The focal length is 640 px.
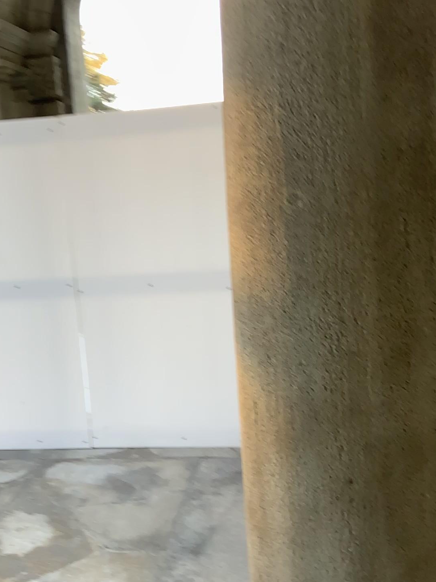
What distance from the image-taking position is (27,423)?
4.20 metres

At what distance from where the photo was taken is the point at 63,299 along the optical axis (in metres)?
4.04

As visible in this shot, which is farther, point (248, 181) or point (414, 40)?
point (248, 181)

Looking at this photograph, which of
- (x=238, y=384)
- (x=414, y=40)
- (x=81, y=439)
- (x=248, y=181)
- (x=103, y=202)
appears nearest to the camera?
(x=414, y=40)

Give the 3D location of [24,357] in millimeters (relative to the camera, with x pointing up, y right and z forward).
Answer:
(-430, -1255, 4142)

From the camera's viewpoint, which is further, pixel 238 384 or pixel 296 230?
pixel 238 384

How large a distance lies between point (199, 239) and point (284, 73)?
2.99 meters

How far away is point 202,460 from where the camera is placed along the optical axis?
391 cm

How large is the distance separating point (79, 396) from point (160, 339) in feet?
2.21

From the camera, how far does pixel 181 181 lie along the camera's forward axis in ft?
12.5

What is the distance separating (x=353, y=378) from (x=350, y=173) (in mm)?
293

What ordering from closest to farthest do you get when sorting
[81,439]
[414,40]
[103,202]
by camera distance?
[414,40] → [103,202] → [81,439]

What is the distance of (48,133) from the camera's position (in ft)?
12.7

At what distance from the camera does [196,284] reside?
3.91 metres

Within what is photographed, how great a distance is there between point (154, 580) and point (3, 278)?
2.20 m

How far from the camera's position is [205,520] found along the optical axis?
316cm

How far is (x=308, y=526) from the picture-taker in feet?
3.27

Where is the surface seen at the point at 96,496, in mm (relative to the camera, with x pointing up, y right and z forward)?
(-1107, -653, 3449)

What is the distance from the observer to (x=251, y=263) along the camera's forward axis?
99 cm

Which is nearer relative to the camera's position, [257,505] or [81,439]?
[257,505]

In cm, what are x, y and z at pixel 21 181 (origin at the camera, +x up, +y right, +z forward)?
(67, -121, 395)

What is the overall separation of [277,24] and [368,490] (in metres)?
0.68

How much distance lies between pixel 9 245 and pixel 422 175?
3.52 meters
